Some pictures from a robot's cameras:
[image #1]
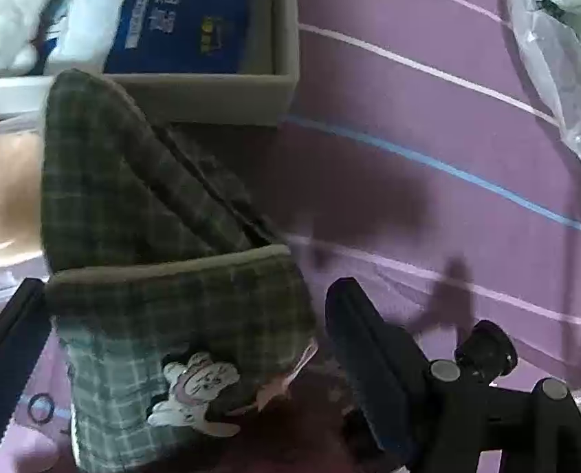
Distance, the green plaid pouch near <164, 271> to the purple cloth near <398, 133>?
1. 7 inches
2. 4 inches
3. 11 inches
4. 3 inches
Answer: 2.
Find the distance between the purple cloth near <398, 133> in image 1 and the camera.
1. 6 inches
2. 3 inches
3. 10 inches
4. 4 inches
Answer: 1.
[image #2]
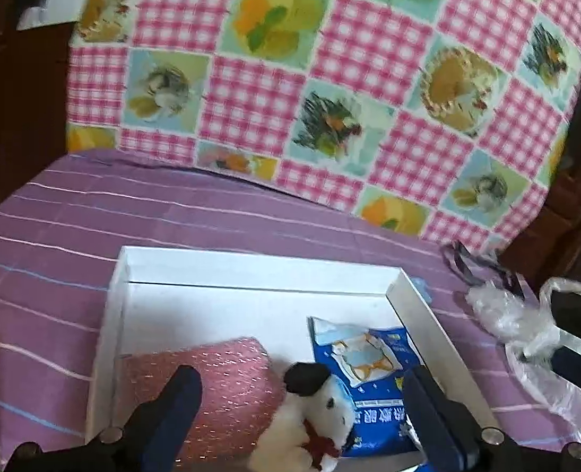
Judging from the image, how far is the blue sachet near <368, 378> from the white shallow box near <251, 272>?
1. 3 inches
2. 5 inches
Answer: 2.
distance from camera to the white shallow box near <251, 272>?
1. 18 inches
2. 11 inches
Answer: 2.
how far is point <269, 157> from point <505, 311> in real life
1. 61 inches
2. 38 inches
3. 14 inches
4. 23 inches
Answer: 3.
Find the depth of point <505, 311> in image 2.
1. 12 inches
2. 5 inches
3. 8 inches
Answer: 1.
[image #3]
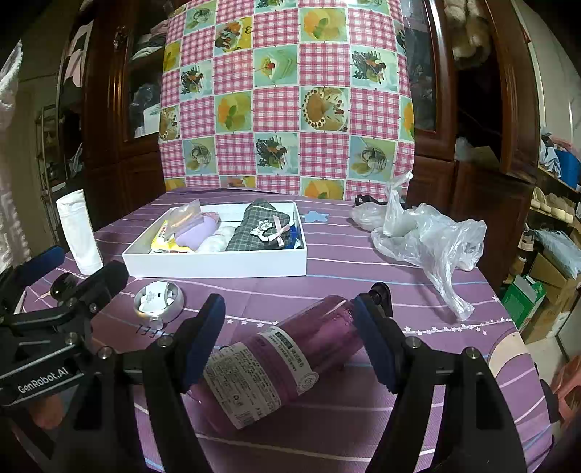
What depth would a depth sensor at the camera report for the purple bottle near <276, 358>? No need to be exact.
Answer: 5 inches.
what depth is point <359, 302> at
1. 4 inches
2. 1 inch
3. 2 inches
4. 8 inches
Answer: 1.
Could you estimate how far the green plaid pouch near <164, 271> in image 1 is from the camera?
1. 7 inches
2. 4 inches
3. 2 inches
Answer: 2.
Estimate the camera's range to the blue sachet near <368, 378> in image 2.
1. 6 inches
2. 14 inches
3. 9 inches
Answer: 3.
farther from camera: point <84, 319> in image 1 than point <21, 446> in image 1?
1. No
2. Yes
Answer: 1.
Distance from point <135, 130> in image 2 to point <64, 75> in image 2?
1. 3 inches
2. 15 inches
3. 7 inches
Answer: 3.
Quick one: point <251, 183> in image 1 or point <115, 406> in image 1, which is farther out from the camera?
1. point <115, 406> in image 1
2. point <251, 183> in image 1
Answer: 2.
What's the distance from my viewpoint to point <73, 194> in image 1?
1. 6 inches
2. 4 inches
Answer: 2.
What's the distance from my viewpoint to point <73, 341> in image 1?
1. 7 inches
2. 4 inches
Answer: 2.
